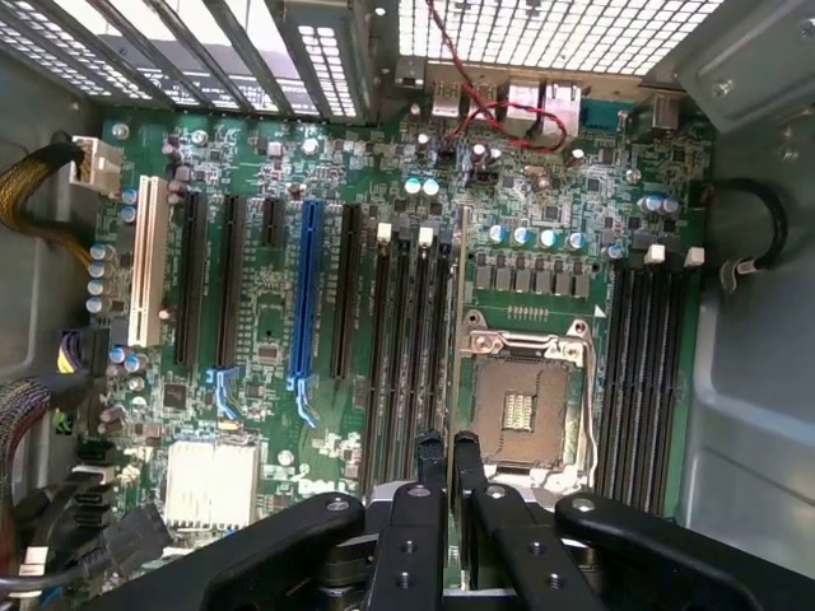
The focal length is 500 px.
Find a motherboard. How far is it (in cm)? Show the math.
Pixel: (318, 293)
Endpoints: (110, 329), (694, 317)
Size in pixels = sqrt((694 - 110)**2 + (329 - 317)**2) = 584 px
Real size ~ 30.7 cm
Depth = focal length * real size / size in pixels = 500 * 30.7 / 584 = 26.3 cm
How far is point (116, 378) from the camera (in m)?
0.26
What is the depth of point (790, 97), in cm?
17.6
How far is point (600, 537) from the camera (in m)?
0.10
